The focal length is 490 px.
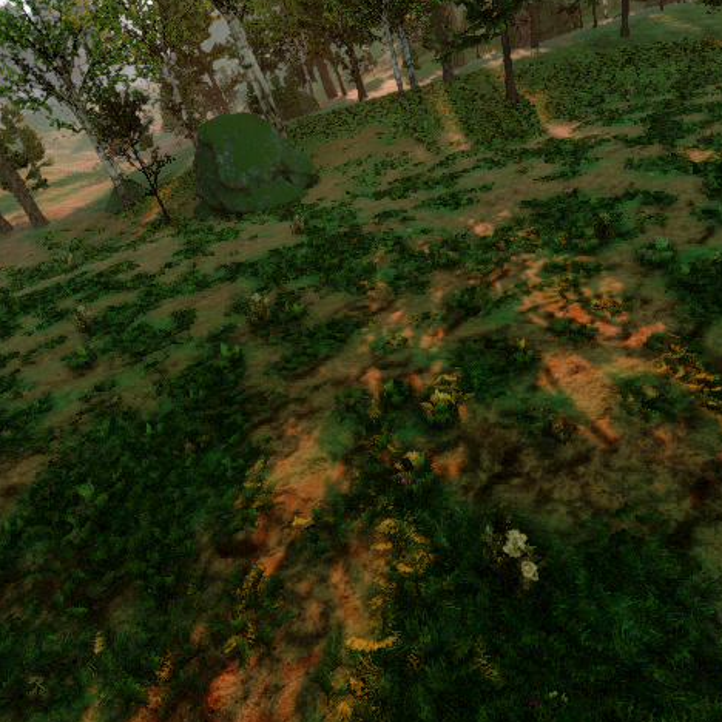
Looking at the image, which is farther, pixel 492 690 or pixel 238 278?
pixel 238 278

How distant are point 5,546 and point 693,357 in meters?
10.8

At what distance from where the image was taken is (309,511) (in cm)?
696

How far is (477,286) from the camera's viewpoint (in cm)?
1180

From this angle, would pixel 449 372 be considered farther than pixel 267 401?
No

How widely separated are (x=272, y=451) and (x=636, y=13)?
52.7m

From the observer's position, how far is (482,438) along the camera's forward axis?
7.25 metres

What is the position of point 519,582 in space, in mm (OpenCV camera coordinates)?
(1622, 2236, 5284)

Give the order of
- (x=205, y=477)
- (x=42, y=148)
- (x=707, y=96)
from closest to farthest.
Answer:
(x=205, y=477) < (x=707, y=96) < (x=42, y=148)

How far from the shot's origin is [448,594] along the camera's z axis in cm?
547

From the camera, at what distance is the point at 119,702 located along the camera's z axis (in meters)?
5.46

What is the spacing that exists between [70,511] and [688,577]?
26.4 feet

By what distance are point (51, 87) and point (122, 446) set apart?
102 feet

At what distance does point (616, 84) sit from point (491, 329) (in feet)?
82.6

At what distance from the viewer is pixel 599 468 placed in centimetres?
625

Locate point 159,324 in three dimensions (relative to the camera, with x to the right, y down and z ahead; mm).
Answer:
(-5730, -1084, 14128)

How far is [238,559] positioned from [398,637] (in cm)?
238

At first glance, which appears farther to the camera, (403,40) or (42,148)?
(42,148)

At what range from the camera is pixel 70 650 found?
20.0 ft

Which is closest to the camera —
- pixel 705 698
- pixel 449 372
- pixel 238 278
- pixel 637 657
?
pixel 705 698

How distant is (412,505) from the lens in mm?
6573

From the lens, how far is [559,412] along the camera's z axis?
7279mm

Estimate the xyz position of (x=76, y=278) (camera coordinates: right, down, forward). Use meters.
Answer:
(-12.11, -3.58, 20.96)
